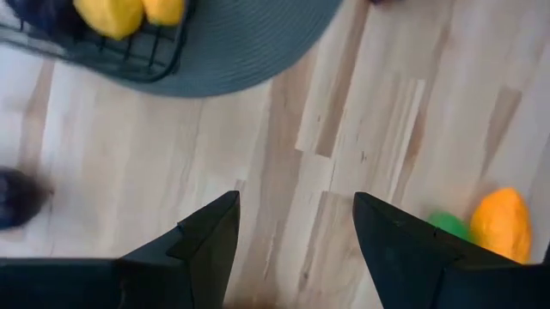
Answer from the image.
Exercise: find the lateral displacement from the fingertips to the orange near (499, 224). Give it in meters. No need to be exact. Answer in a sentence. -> With respect to the gripper tips, the lateral displacement of the orange near (499, 224) is 0.24 meters right.
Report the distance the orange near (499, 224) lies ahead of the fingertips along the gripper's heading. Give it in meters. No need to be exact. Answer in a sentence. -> The remaining forward travel before the fingers are even with the orange near (499, 224) is 0.17 meters.
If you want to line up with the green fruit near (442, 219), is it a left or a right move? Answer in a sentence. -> The lateral correction needed for the green fruit near (442, 219) is to the right.
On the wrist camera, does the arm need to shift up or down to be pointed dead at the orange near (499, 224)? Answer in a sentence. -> To line up on the orange near (499, 224), the camera view shows the gripper should go down.
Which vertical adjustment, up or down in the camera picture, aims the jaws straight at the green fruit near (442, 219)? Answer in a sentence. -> In the wrist camera image, pointing straight at the green fruit near (442, 219) requires the gripper to move down.
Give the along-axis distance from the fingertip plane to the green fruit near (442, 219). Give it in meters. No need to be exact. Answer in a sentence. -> Only counting the approach direction, the green fruit near (442, 219) is forward of the fingertip plane by 0.17 meters.
